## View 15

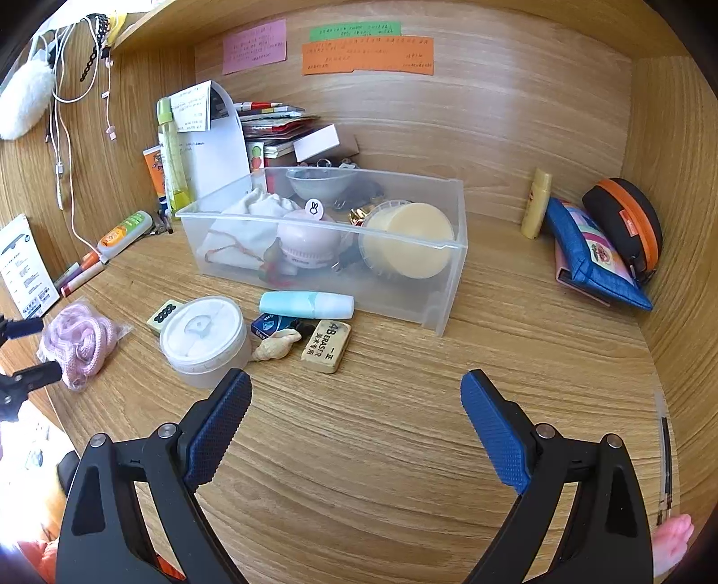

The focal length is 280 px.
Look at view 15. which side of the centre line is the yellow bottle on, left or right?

Right.

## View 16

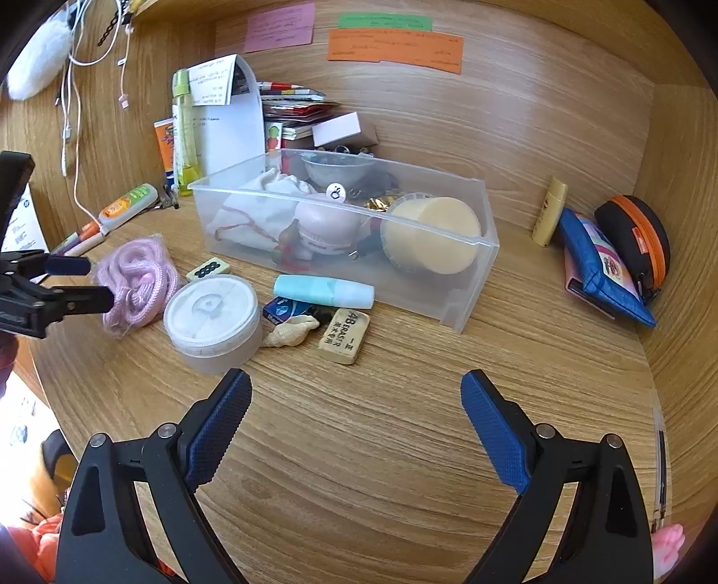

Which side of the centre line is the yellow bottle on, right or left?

Right.

